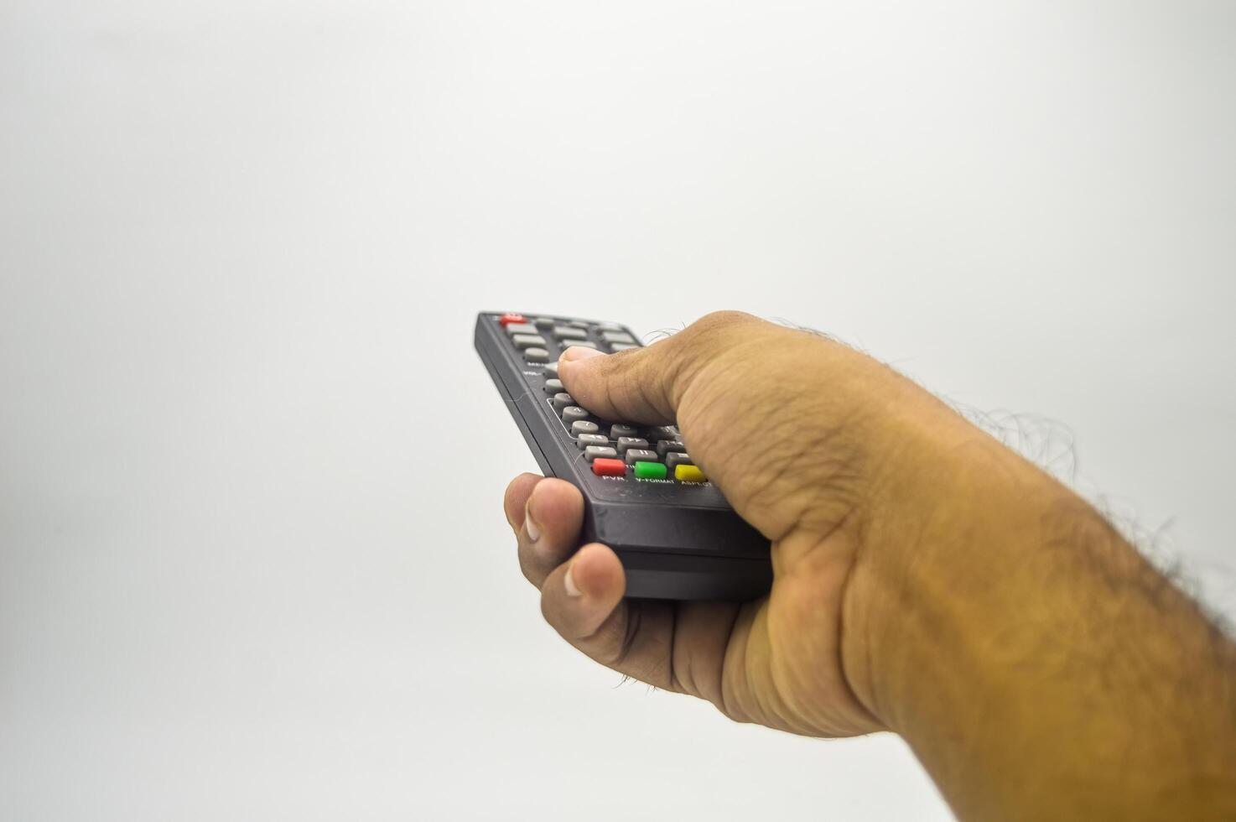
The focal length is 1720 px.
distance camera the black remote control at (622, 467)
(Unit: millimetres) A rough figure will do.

504 millimetres.

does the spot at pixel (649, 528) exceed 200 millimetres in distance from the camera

Yes.

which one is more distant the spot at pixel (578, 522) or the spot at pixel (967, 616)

The spot at pixel (578, 522).

